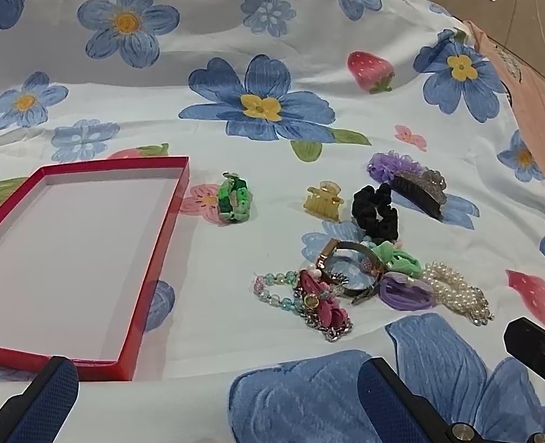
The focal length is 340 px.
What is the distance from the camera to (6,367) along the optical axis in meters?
0.159

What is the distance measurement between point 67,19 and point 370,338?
645mm

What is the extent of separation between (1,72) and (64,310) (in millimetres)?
527

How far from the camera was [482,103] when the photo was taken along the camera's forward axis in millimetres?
652

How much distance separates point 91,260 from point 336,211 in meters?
0.253

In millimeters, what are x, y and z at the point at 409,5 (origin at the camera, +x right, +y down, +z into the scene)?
(368, -553, 676)

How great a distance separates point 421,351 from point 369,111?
0.580m

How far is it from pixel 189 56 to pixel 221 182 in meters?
0.318

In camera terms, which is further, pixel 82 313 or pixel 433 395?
pixel 82 313

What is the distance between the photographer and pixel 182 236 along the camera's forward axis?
0.310 m

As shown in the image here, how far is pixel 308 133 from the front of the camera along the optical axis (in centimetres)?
55.7

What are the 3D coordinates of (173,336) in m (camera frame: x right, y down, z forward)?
(-0.067, 0.078, 0.214)

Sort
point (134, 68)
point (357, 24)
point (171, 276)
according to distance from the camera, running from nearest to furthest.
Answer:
point (171, 276), point (134, 68), point (357, 24)

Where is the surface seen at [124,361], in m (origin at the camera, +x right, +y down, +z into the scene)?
(-0.085, 0.081, 0.169)

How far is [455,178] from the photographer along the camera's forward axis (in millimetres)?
554

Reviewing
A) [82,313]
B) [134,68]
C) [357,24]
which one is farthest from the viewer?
[357,24]

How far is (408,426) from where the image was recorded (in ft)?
0.242

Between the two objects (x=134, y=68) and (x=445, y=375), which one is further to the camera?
(x=134, y=68)

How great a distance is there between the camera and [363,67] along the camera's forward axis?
674 mm

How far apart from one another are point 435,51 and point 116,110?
73.0 cm

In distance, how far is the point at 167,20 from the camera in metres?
0.522

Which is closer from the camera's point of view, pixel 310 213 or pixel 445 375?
pixel 445 375

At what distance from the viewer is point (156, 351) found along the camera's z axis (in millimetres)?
201
